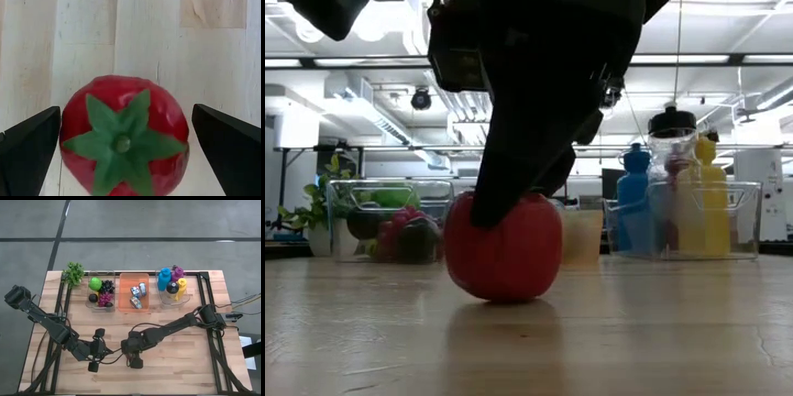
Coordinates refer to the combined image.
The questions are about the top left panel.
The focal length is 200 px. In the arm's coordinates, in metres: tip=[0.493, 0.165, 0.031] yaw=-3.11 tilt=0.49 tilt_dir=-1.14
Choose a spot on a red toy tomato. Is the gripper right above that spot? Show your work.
Red toy tomato: pixel (122, 136)
Going straight down, the gripper lands at: (131, 116)
Error right in the picture ≈ -0.001 m
Error up in the picture ≈ -0.007 m
Picture right, in the arm's axes = (cos(yaw), sin(yaw)) = (cos(-3.11), sin(-3.11)) = (-1.000, -0.032)
Picture up, in the arm's axes = (-sin(yaw), cos(yaw)) = (0.032, -1.000)
Move = error right · picture right + error up · picture up = -0.001 · (-1.000, -0.032) + (-0.007) · (0.032, -1.000) = (0.001, 0.007) m
New position = tip + move = (0.493, 0.165) + (0.001, 0.007) = (0.494, 0.172) m
Length of the move = √(0.001² + 0.007²) = 0.007 m
Lined up (within 0.02 m)? 0.007 < 0.02, so yes
